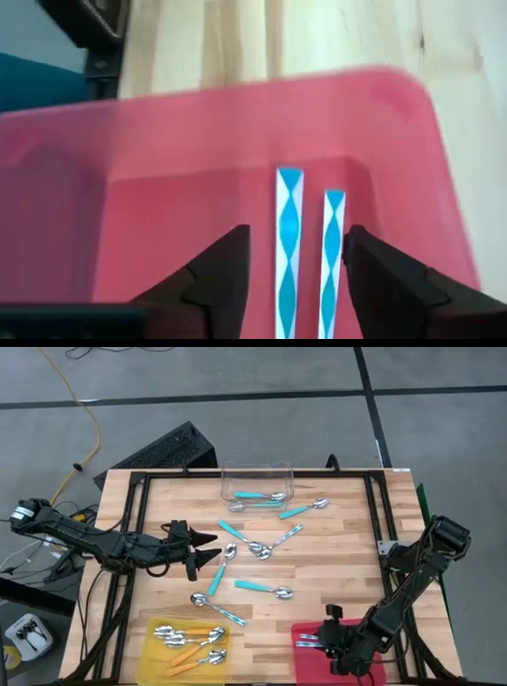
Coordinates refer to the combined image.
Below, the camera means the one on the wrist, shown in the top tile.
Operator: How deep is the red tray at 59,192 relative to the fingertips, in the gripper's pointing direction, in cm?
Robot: 5.9 cm
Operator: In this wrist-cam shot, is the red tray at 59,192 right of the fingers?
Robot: No
